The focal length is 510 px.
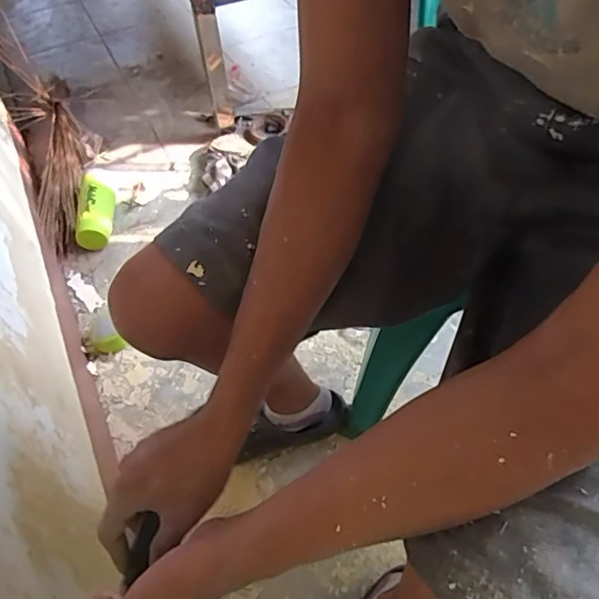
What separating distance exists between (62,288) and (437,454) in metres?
0.936

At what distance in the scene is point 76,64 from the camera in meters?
1.447

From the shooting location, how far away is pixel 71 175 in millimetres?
1109

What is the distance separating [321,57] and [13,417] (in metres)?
0.407

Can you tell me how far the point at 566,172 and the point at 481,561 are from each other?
0.250 m

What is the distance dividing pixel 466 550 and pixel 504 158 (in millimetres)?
264

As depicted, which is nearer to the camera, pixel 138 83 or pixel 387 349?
pixel 387 349

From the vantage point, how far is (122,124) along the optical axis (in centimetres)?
130.2

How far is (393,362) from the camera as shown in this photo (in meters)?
0.624

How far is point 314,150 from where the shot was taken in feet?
1.115

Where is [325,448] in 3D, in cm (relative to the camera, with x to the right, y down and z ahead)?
(3.9, 22.8, 78.5)

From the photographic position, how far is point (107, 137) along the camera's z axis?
4.096ft

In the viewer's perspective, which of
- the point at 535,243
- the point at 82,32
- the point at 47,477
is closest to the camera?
the point at 535,243

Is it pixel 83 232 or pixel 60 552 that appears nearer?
pixel 60 552

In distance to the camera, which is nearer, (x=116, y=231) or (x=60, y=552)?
(x=60, y=552)

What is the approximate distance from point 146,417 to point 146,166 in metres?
0.624

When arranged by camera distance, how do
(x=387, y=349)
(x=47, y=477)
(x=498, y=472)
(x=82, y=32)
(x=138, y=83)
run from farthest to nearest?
(x=82, y=32) → (x=138, y=83) → (x=387, y=349) → (x=47, y=477) → (x=498, y=472)

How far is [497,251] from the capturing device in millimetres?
400

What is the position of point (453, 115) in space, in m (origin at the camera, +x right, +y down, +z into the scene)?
(0.120, -0.143, 0.400)

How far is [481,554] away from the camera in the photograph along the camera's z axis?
0.790 feet

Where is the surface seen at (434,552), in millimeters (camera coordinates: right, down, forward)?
(67, 125, 254)

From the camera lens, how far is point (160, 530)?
361mm

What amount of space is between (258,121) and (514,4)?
1.024 meters
